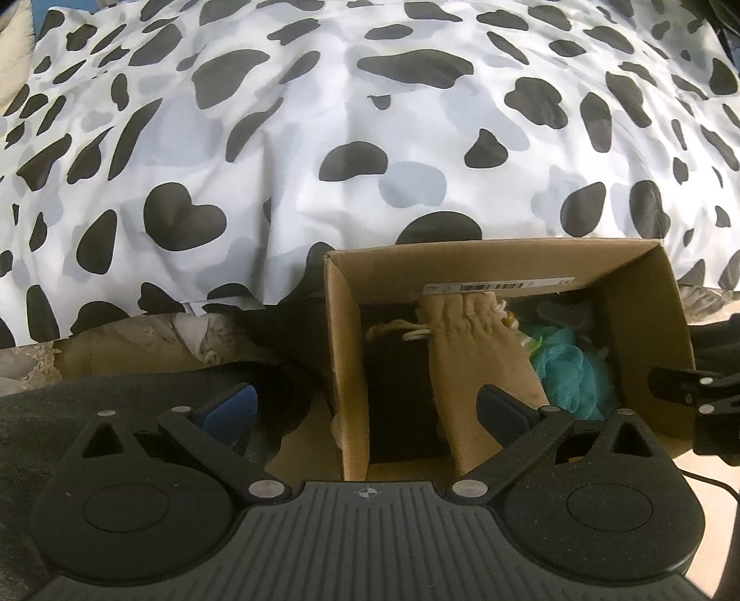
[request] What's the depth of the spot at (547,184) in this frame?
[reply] about 24.1 cm
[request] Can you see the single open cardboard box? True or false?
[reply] true
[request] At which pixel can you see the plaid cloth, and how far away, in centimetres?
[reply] not in view
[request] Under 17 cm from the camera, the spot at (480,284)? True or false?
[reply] false
